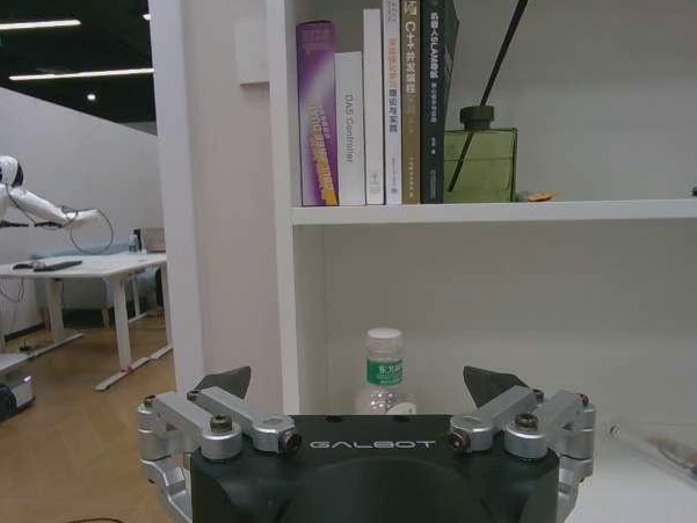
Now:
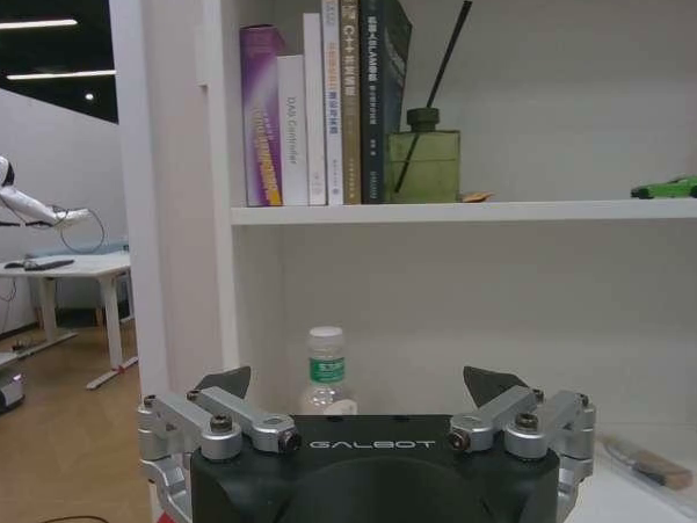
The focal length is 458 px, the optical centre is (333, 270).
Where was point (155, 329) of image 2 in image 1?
[193, 331]
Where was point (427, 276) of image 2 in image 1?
[470, 276]
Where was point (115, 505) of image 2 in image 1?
[132, 506]
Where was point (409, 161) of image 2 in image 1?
[464, 160]
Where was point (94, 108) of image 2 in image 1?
[95, 108]
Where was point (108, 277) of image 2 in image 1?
[116, 278]
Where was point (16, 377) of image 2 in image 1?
[26, 378]
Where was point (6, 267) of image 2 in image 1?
[14, 268]
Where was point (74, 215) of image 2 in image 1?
[84, 215]
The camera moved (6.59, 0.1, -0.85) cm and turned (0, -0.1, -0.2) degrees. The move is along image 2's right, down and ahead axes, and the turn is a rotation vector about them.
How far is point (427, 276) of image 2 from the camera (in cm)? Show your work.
Match in image 1: (470, 276)
Lens distortion: small
Corrected for the turn = (470, 276) rotated by (0, 0.1, 0.2) degrees = (471, 276)
Parallax in x = 471 - 427 = 44 px
Pixels from centre = 471 - 333 = 138 px
Depth = (focal length * move right - pixels from centre * move ahead) / parallax = (458 * 6.59 - 138 * (-0.85)) / 44 = (3018.22 - (-117.3)) / 44 = 3135.52 / 44 = 71.3 cm
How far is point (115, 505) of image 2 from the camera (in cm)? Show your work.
Match in image 1: (132, 506)
Lens distortion: small
Corrected for the turn = (132, 506) rotated by (0, 0.1, 0.2) degrees = (132, 505)
Parallax in x = 132 - 115 = 17 px
Pixels from centre = 132 - 333 = -201 px
Depth = (focal length * move right - pixels from centre * move ahead) / parallax = (458 * 6.59 - (-201) * (-0.85)) / 17 = (3018.22 - 170.85) / 17 = 2847.37 / 17 = 167.5 cm
